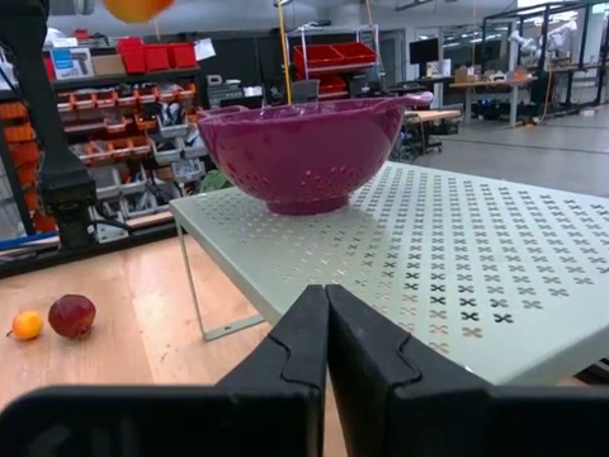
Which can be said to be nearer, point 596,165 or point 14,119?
point 14,119

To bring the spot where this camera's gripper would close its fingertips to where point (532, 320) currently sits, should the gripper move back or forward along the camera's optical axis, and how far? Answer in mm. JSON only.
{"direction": "forward", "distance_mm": 45}

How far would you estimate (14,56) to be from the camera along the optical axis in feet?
1.865

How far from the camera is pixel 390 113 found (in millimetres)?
252

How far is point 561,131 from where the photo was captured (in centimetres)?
517.0

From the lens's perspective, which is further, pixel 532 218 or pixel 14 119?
pixel 14 119

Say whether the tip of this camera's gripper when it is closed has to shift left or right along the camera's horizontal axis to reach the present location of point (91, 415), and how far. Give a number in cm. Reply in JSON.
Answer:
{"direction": "left", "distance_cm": 2.3}

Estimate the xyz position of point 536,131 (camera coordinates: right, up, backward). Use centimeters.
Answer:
(289.9, 121.8, -529.1)

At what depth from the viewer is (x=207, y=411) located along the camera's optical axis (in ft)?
0.113

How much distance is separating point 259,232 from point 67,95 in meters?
2.426

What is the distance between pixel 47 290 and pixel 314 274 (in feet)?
1.796

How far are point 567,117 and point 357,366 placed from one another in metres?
6.730

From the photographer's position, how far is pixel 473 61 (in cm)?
529.1

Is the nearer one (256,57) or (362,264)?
(362,264)

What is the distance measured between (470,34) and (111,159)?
4818mm

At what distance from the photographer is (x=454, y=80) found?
5369 millimetres

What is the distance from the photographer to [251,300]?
0.203 metres

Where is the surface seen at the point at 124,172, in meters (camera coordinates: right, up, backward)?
(-1.068, 0.335, -2.383)

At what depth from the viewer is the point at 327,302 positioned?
92 mm

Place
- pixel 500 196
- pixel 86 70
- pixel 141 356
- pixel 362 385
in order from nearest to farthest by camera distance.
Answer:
pixel 362 385 < pixel 500 196 < pixel 141 356 < pixel 86 70

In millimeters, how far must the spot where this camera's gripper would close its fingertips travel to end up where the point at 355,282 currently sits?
86

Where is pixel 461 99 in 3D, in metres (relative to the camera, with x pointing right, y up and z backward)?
(2.109, 1.741, -5.666)

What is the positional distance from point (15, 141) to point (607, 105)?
6594 mm

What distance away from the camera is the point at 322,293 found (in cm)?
9.8

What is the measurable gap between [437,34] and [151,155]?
14.057ft

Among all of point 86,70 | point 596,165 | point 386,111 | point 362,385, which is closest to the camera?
point 362,385

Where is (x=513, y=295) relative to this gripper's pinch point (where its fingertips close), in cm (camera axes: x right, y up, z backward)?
(8.0, -0.8, -6.2)
